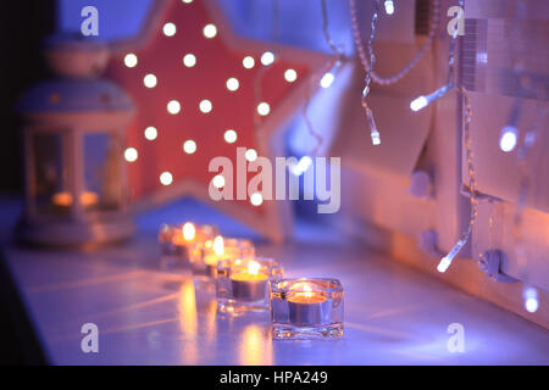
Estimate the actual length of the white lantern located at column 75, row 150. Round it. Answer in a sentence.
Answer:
My estimate is 0.2 m.
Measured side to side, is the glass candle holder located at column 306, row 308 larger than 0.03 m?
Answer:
Yes.
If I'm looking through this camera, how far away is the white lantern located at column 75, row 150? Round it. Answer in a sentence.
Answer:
The white lantern located at column 75, row 150 sits about 1.4 m away.
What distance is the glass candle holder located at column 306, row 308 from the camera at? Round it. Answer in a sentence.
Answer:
That's 1.1 m.
